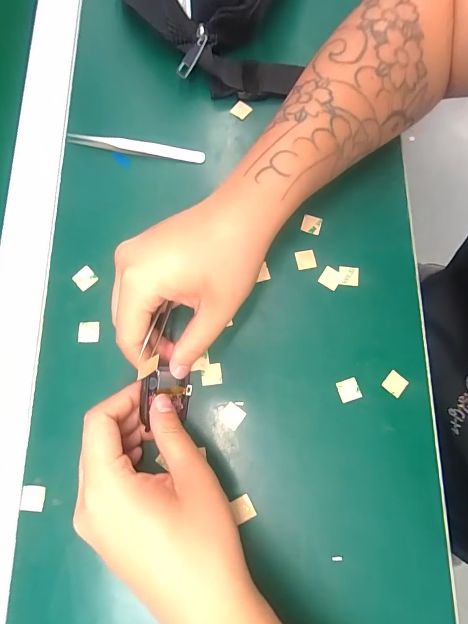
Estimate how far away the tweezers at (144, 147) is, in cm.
30.0
